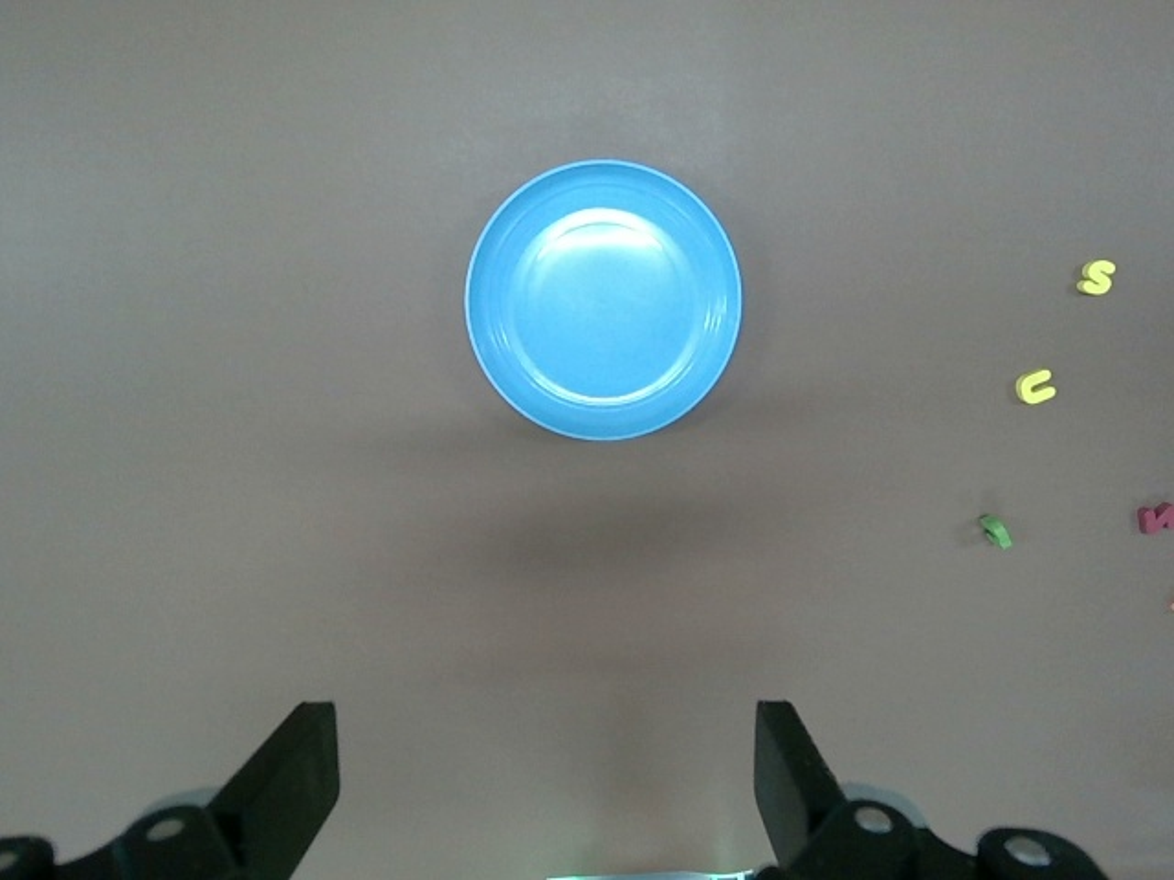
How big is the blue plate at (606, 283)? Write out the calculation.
Physical span ≈ 19.6 cm
Edge pixels: (603, 162), (603, 439)
Span in pixels = 439 - 162 = 277 px
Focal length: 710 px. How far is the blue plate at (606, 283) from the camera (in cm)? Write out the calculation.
Depth = focal length × physical span / span in pixels = 710 × 19.6 / 277 = 50.2 cm
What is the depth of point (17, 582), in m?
0.59
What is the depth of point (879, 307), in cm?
53.0
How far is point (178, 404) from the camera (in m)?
0.55
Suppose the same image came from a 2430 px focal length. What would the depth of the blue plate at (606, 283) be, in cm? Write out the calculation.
Depth = focal length × physical span / span in pixels = 2430 × 19.6 / 277 = 171.9 cm
